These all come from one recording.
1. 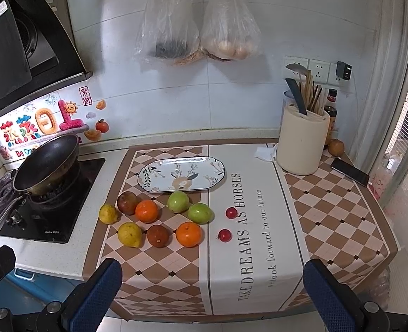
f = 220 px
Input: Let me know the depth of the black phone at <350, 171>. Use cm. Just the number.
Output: 66.1
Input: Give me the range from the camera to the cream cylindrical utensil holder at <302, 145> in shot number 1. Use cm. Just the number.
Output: 60.9
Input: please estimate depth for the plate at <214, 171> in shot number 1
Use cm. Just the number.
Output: 70.0
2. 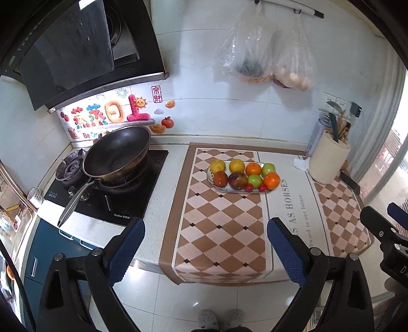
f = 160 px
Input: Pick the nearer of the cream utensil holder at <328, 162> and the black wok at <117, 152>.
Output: cream utensil holder
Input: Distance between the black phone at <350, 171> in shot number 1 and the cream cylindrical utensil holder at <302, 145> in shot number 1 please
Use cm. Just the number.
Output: 24.9
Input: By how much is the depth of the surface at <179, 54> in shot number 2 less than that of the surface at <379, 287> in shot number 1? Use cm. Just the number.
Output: 23.5
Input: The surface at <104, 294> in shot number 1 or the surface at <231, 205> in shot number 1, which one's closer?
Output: surface at <104, 294> in shot number 1
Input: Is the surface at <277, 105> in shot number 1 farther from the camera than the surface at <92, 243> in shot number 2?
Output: yes
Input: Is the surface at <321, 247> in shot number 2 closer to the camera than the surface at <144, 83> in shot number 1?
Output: yes
